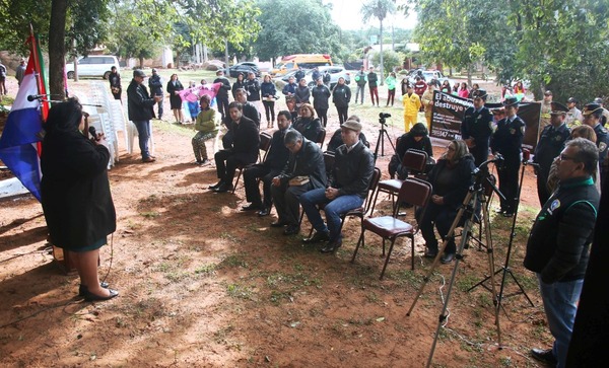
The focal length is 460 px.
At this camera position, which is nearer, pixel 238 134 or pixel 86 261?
pixel 86 261

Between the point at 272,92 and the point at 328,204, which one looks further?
the point at 272,92

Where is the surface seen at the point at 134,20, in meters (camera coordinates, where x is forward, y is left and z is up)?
(11.66, 4.28, 4.11)

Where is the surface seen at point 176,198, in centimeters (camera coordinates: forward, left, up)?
(781, 216, -24)

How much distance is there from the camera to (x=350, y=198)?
575cm

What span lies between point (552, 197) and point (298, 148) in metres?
3.52

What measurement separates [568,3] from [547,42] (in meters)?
0.61

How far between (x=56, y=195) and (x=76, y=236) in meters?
0.40

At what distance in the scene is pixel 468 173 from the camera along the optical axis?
5547mm

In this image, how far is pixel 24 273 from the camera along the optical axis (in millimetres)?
4988

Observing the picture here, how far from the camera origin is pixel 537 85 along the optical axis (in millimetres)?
10820

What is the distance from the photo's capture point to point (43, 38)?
1097cm

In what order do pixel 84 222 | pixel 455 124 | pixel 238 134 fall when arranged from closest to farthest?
1. pixel 84 222
2. pixel 238 134
3. pixel 455 124

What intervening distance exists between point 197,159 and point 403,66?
4252cm

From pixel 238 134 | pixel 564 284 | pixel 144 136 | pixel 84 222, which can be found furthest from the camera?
pixel 144 136

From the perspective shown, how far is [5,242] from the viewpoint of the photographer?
5719 millimetres

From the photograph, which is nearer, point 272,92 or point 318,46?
point 272,92

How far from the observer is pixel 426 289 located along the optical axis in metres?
4.95

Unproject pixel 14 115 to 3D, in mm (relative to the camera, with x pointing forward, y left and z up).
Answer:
(4848, 3032, 722)

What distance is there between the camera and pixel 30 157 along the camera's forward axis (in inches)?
201

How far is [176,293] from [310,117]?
486cm

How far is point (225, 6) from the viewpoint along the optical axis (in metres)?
11.4

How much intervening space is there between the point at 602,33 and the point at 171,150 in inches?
348
